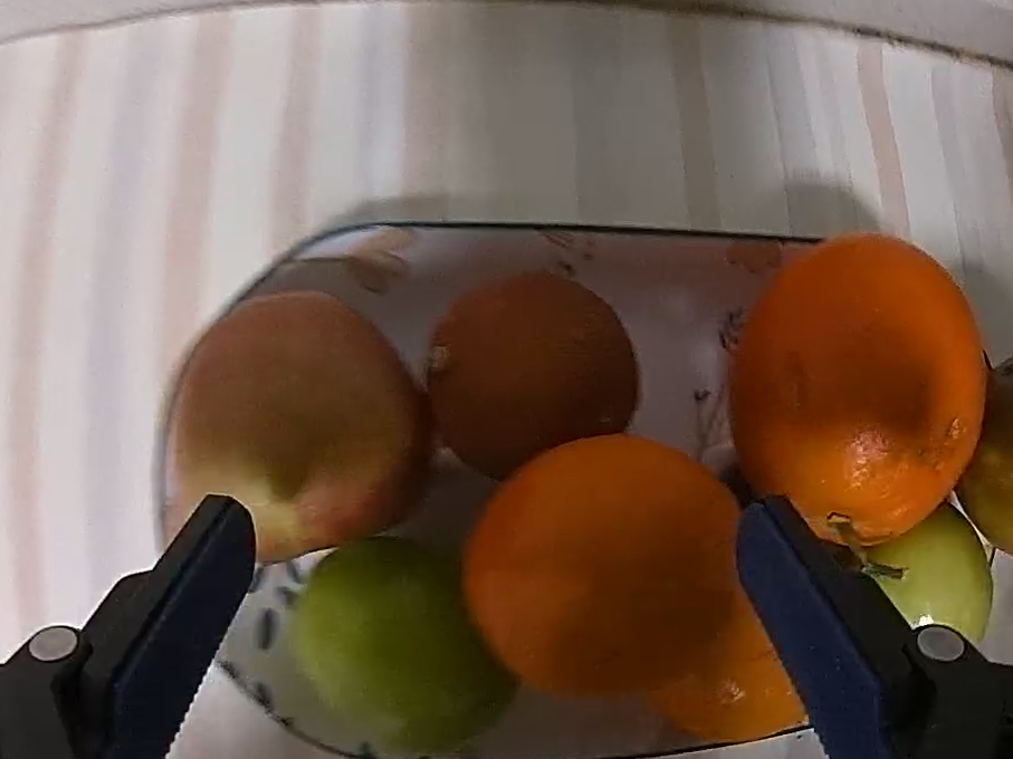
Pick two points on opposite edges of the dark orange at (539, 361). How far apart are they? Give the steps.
Physical size ≈ 5.2 cm
Edges: (429, 406), (625, 328)
Size in the image = √((625 − 429)² + (406 − 328)²) = 211 px
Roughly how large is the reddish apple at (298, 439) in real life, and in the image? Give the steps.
Physical size ≈ 6.2 cm
Edges: (298, 291), (298, 555)
Size in the image = 555 − 291 = 264 px
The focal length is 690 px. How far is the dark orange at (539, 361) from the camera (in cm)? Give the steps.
Distance from the camera = focal length × physical size ÷ size in the image = 690 × 5.2 ÷ 211 = 17.0 cm
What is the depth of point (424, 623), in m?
0.146
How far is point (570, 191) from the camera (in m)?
0.224
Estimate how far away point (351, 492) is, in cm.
14.3
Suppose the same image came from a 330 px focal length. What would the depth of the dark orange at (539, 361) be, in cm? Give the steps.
Distance from the camera = focal length × physical size ÷ size in the image = 330 × 5.2 ÷ 211 = 8.1 cm
